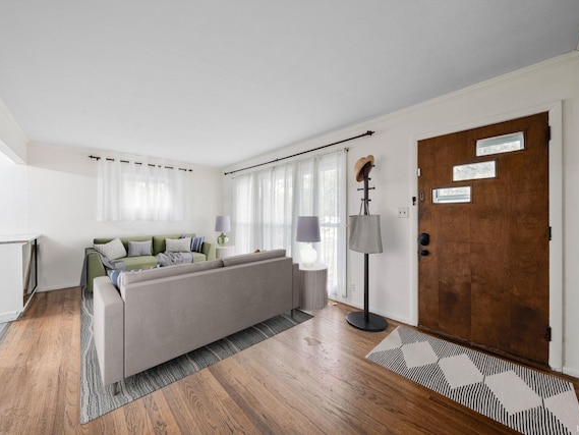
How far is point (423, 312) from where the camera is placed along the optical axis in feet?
8.63

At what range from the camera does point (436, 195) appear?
8.33 feet

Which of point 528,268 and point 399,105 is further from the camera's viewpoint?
point 399,105

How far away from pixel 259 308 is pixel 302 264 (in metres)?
0.93

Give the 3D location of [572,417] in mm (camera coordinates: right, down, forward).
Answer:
(1698, 1207, 1526)

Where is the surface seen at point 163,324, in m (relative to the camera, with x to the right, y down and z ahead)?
(-0.98, 0.82, 1.74)

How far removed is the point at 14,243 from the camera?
8.34 ft

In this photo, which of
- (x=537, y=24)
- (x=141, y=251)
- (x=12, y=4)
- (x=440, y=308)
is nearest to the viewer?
(x=12, y=4)

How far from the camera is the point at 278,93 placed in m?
2.27

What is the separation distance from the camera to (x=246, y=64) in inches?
71.7

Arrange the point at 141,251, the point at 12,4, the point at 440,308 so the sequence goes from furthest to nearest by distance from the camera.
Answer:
the point at 141,251 > the point at 440,308 > the point at 12,4

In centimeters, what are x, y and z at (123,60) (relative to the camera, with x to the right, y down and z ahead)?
(-127, -119, 170)

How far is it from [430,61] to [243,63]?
1460 mm

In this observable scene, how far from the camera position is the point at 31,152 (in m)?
3.48

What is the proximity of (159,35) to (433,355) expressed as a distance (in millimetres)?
3281

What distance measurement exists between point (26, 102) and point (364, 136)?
3.78 metres

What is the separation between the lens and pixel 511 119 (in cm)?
215

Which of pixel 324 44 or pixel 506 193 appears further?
pixel 506 193

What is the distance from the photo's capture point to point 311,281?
3012 mm

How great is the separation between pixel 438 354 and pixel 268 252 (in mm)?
1858

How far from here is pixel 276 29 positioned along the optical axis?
4.88 ft

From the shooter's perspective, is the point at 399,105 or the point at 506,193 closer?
the point at 506,193

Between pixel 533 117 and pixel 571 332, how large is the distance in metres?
1.71
